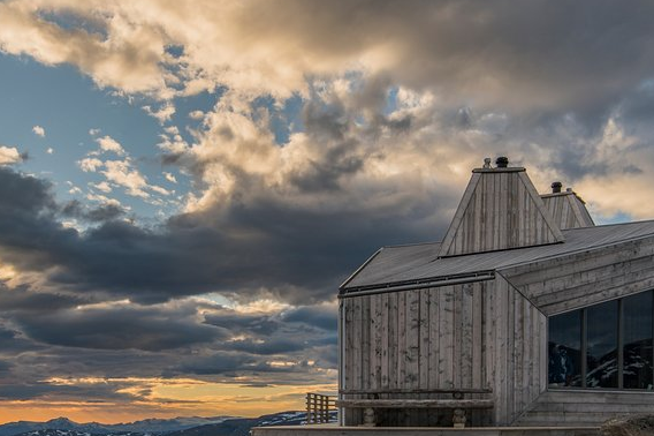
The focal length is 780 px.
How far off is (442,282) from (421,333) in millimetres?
1659

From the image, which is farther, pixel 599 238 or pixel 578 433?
pixel 599 238

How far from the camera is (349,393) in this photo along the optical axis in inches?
956

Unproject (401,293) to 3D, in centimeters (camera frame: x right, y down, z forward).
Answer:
(226, 230, 2355)

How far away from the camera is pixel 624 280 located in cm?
2288

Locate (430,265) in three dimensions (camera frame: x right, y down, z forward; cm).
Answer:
(357, 166, 2678)

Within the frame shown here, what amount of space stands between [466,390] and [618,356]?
4.92 m

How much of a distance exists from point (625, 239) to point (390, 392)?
852 cm

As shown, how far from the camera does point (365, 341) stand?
79.1 ft

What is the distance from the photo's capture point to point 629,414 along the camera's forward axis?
22.6 m

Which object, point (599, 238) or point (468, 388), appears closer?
point (468, 388)

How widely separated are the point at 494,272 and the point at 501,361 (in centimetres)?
245

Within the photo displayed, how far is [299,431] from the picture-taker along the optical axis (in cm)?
2166

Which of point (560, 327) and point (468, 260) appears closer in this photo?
point (560, 327)

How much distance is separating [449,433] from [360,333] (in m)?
5.26

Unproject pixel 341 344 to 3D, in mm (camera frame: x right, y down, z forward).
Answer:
(466, 4051, 24921)

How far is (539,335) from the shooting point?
854 inches

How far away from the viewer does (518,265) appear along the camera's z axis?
21542mm

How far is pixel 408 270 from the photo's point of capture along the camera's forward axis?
26398 millimetres

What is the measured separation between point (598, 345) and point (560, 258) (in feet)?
9.59

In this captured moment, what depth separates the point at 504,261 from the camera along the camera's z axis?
929 inches
